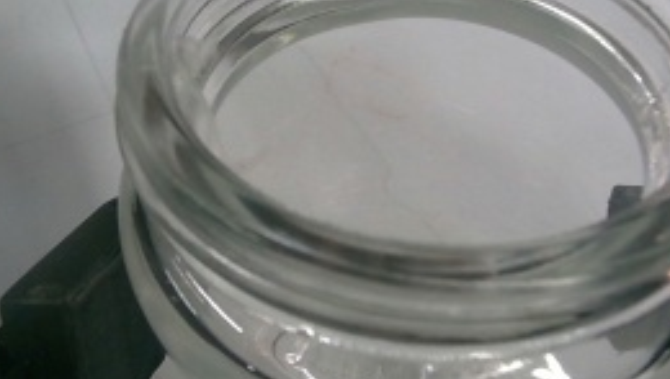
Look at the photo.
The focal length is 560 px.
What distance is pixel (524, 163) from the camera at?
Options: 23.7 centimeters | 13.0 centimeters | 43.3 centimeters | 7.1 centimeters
23.7 centimeters
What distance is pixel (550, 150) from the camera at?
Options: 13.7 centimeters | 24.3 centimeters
24.3 centimeters
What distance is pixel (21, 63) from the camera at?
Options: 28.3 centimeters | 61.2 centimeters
28.3 centimeters
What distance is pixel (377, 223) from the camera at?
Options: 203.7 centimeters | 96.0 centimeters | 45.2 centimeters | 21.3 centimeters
21.3 centimeters
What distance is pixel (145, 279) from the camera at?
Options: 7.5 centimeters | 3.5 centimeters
7.5 centimeters
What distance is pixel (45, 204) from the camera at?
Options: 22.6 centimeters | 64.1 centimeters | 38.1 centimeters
22.6 centimeters
